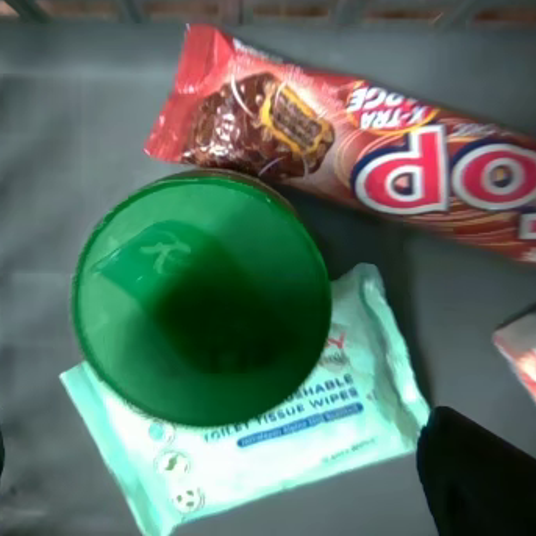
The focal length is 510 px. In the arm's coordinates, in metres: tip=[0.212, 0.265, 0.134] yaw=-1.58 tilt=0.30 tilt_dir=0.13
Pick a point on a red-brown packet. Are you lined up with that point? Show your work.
Red-brown packet: pixel (277, 121)
Spot straight below the gripper: (208, 366)
Gap right in the image ≈ 0.021 m
Gap up in the image ≈ 0.068 m
Image right, in the arm's axes = (cos(yaw), sin(yaw)) = (cos(-1.58), sin(-1.58)) = (-0.009, -1.000)
Image up, in the arm's axes = (-sin(yaw), cos(yaw)) = (1.000, -0.009)
Move = gap right · image right + gap up · image up = 0.021 · (-0.009, -1.000) + 0.068 · (1.000, -0.009) = (0.068, -0.022) m
Goal = tip + move = (0.212, 0.265) + (0.068, -0.022) = (0.280, 0.243) m
Distance to move = √(0.068² + (-0.022)²) = 0.071 m
Lined up (within 0.02 m)? 0.071 ≥ 0.02, so no
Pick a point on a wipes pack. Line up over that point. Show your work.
Wipes pack: pixel (191, 471)
Spot straight below the gripper: (208, 366)
Gap right in the image ≈ -0.008 m
Gap up in the image ≈ -0.069 m
Image right, in the arm's axes = (cos(yaw), sin(yaw)) = (cos(-1.58), sin(-1.58)) = (-0.009, -1.000)
Image up, in the arm's axes = (-sin(yaw), cos(yaw)) = (1.000, -0.009)
Move = gap right · image right + gap up · image up = -0.008 · (-0.009, -1.000) + (-0.069) · (1.000, -0.009) = (-0.069, 0.009) m
Goal = tip + move = (0.212, 0.265) + (-0.069, 0.009) = (0.143, 0.274) m
Distance to move = √((-0.069)² + 0.009²) = 0.070 m
Lined up to begin with (within 0.02 m)? 0.070 ≥ 0.02, so no
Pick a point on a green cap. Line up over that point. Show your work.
Green cap: pixel (200, 288)
Spot straight below the gripper: (208, 366)
Gap right in the image ≈ -0.002 m
Gap up in the image ≈ 0.020 m
Image right, in the arm's axes = (cos(yaw), sin(yaw)) = (cos(-1.58), sin(-1.58)) = (-0.009, -1.000)
Image up, in the arm's axes = (-sin(yaw), cos(yaw)) = (1.000, -0.009)
Move = gap right · image right + gap up · image up = -0.002 · (-0.009, -1.000) + 0.020 · (1.000, -0.009) = (0.020, 0.002) m
Goal = tip + move = (0.212, 0.265) + (0.020, 0.002) = (0.232, 0.267) m
Distance to move = √(0.020² + 0.002²) = 0.02010 m
Lined up to begin with (within 0.02 m)? 0.02010 ≥ 0.02, so no
